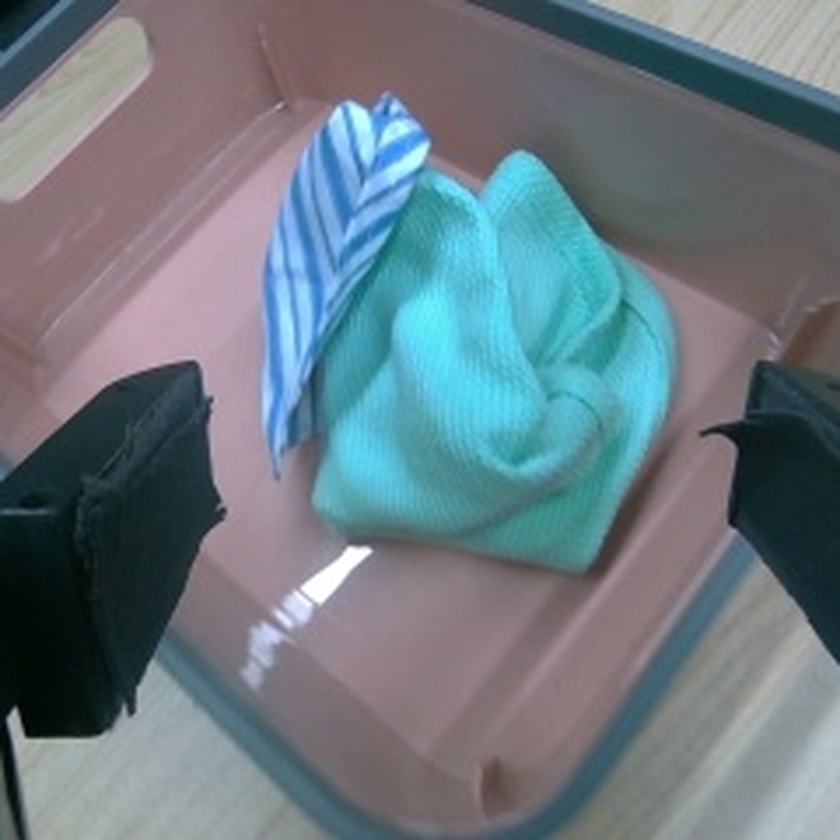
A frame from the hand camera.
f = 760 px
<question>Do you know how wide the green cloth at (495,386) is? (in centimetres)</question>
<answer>I'd estimate 10.2 cm.</answer>
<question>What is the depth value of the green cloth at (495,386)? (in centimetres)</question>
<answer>The camera is 22.0 cm from the green cloth at (495,386).</answer>
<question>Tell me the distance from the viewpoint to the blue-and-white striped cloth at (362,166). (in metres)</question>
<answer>It's 0.230 m away.</answer>
